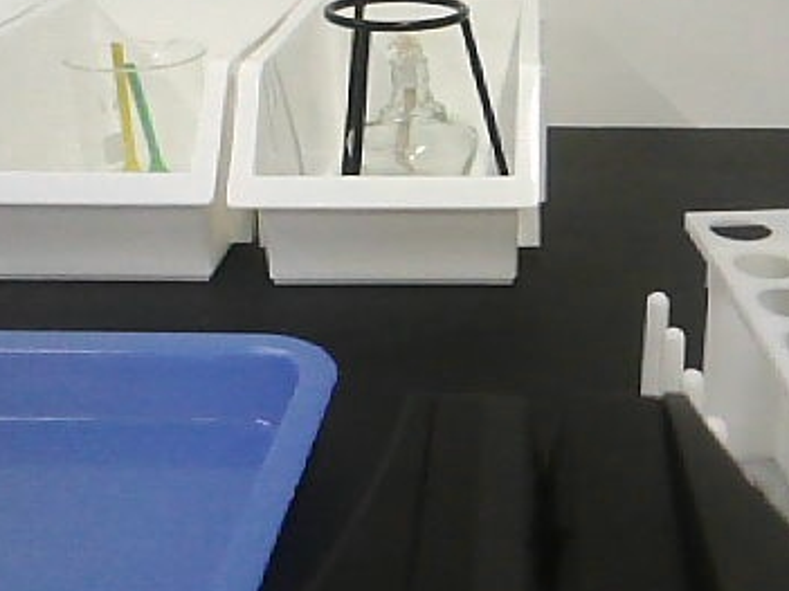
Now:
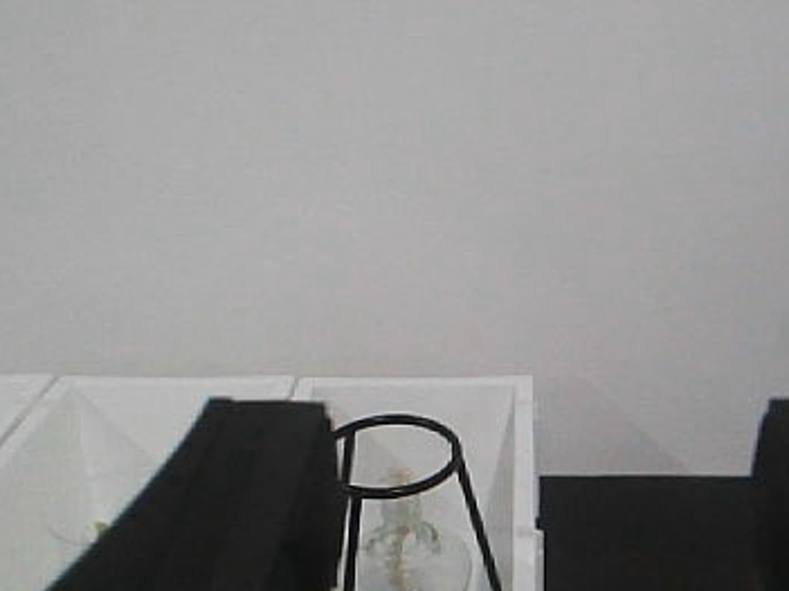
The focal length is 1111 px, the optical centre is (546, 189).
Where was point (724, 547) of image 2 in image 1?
[725, 167]
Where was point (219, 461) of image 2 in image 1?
on the gripper
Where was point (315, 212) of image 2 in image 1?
out of view
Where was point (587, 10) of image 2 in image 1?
out of view
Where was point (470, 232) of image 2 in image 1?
out of view
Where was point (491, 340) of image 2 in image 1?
out of view
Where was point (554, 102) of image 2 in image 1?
out of view
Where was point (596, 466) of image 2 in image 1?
[600, 119]
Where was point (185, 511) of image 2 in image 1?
on the gripper
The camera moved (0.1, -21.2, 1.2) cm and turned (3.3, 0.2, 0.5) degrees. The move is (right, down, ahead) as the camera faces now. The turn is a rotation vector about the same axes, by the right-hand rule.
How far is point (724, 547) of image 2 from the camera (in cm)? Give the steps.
Match in image 1: (725, 167)
Lens distortion: small
Without the rotation = (725, 167) rotated by (-3.3, -0.2, -0.5) degrees = (721, 229)
Parallax in y = 229 - 547 = -318 px
Pixels from centre = 229 - 189 = 40 px
Depth = (focal length * move down - pixels from centre * move ahead) / parallax = (1111 * (-21.2) - 40 * 1.2) / (-318) = (-23553.2 - 48) / (-318) = -23601.2 / (-318) = 74.2 cm
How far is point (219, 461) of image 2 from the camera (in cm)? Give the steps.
Match in image 1: it moves with the camera, so can't triangulate
Depth: about 10.6 cm
